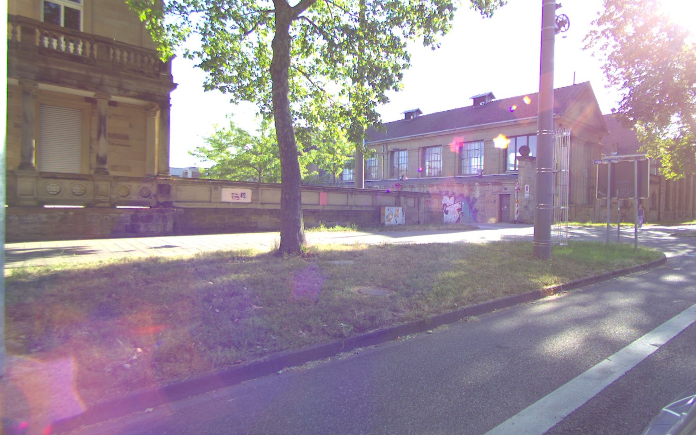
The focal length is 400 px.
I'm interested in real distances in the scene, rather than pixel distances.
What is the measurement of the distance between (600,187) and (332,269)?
11052 millimetres

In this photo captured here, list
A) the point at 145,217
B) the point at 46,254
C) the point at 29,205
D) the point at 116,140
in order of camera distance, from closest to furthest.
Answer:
1. the point at 46,254
2. the point at 29,205
3. the point at 145,217
4. the point at 116,140

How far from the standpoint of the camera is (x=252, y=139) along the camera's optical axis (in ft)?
70.5

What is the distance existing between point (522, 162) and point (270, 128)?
17.3m

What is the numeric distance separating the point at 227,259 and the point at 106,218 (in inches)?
221

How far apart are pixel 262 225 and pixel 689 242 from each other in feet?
57.0

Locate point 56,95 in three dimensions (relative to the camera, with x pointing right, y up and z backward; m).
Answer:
(-8.85, 3.58, -12.28)

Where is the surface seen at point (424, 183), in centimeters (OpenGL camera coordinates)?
(662, 281, -3454)

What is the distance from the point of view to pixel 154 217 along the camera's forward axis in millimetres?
12407

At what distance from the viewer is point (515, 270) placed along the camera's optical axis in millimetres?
8259

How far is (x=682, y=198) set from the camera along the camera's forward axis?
181ft

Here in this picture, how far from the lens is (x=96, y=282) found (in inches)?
229

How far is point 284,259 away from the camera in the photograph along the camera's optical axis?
841 centimetres

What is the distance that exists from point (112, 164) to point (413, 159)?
3149 cm

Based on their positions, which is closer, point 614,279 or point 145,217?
point 614,279

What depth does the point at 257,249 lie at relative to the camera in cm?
963

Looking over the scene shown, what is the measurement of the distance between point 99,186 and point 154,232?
1.91 meters

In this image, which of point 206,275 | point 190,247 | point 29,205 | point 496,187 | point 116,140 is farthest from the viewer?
point 496,187

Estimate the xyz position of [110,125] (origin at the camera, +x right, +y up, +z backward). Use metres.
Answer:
(-7.77, 2.90, -13.21)

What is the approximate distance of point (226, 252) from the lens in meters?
8.92

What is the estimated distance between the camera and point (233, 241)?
11.1 meters

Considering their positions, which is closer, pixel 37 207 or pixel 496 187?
pixel 37 207
